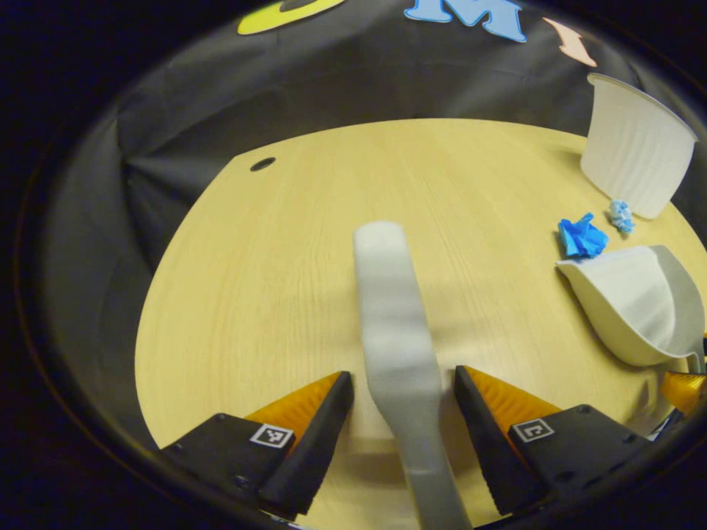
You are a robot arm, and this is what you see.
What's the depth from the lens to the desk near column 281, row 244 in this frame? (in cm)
About 26.3 centimeters
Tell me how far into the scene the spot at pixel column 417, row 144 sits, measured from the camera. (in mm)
About 362 millimeters
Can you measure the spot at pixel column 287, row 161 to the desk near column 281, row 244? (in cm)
About 25.9 centimeters
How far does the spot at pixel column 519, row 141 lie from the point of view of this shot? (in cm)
About 33.6 centimeters
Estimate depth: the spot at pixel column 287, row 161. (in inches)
About 16.3 inches
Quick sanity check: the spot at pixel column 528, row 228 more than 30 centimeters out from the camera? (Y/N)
N
